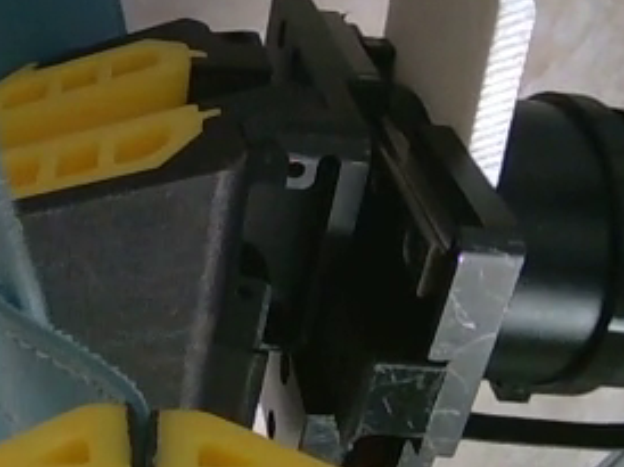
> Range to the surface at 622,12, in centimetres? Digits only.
49.1
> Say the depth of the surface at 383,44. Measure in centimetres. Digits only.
17.9
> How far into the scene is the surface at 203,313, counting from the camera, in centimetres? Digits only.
14.9
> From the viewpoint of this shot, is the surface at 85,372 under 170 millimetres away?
Yes
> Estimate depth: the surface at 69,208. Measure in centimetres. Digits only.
13.5
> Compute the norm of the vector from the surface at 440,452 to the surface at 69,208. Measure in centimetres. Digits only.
7.1
